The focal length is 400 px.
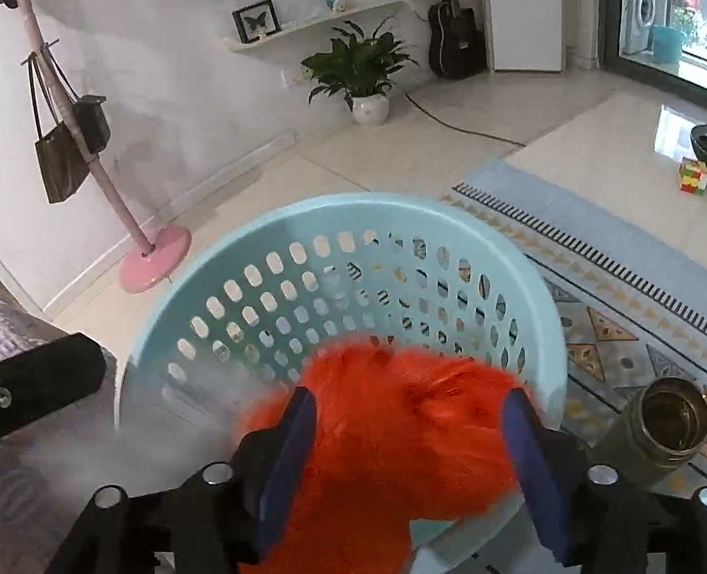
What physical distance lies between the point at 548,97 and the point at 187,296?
2.204m

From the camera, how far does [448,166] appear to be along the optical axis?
1.488m

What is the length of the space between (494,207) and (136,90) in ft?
5.003

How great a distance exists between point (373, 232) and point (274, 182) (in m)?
1.509

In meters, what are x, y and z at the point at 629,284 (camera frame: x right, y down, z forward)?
(0.399, -0.007, 0.475)

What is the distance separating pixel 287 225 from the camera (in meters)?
0.310

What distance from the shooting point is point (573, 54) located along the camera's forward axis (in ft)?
6.719

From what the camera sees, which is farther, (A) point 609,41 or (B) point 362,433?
(A) point 609,41

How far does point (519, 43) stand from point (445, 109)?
0.778 m

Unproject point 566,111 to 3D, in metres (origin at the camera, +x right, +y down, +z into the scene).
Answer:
(1.058, -0.928, 1.673)

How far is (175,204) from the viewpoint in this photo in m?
1.715

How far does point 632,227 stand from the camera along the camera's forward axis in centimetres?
54.5

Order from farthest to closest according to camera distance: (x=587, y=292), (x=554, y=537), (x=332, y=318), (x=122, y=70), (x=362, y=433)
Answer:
(x=122, y=70), (x=587, y=292), (x=332, y=318), (x=362, y=433), (x=554, y=537)

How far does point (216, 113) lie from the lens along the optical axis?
5.268ft

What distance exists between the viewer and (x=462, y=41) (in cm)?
199.6

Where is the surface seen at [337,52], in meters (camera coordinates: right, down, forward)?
(-0.108, -1.081, 1.603)

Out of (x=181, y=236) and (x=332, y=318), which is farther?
(x=181, y=236)

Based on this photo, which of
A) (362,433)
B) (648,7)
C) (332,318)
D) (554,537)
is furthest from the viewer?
(648,7)

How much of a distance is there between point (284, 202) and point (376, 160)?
1.396 ft

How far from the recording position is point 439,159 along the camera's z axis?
5.043 feet

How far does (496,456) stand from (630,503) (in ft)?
0.251

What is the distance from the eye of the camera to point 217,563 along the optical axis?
0.052 m

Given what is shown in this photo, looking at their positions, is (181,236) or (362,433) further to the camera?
(181,236)
